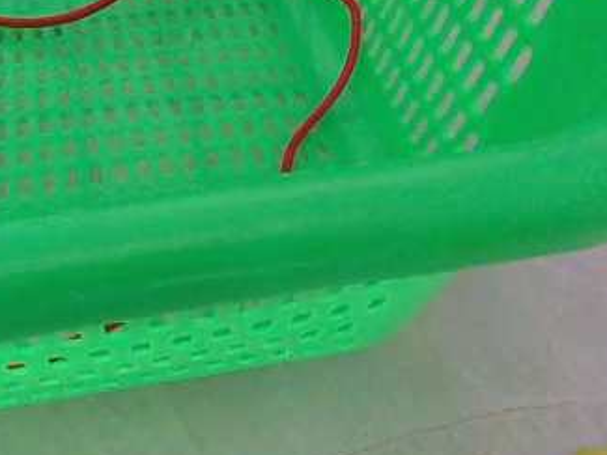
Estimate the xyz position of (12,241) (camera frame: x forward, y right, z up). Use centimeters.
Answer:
(8.4, -3.5, -0.2)

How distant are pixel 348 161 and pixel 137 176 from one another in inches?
2.35

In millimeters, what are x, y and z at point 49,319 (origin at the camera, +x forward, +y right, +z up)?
(85, -30, -11)

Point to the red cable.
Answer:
[55, 19]

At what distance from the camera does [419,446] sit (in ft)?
0.551

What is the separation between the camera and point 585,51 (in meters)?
0.146

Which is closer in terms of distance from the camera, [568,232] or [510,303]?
[568,232]

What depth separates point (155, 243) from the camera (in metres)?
0.086

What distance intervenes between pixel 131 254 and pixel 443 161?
0.140 ft

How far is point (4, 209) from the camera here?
19.0 cm

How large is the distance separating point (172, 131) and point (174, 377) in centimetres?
8.1

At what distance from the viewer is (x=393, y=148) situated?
0.210 meters

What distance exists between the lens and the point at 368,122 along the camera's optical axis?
217 millimetres

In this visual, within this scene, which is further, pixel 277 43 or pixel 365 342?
pixel 277 43

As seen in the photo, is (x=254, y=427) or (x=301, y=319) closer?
(x=301, y=319)

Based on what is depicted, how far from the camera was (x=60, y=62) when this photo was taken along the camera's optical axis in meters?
0.229

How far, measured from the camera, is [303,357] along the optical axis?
0.173m
